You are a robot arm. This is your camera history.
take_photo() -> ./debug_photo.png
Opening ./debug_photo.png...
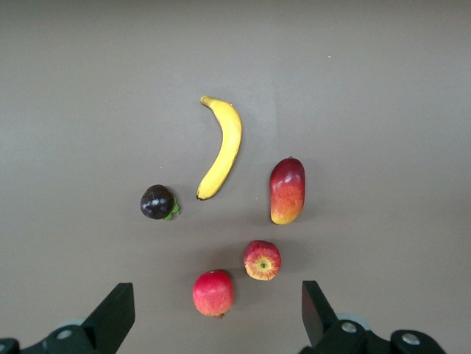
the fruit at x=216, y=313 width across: 7.5 centimeters
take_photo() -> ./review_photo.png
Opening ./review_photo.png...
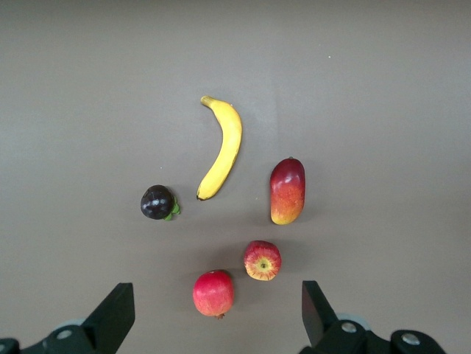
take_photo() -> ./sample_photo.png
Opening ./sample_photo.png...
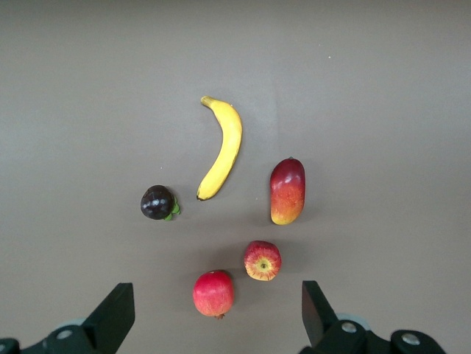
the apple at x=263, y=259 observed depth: 49.9 centimeters
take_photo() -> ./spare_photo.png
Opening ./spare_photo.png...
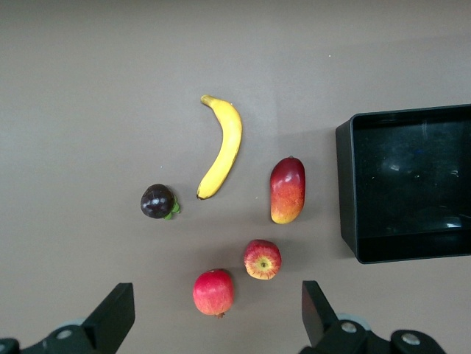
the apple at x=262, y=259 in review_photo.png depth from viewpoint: 49.9 centimeters
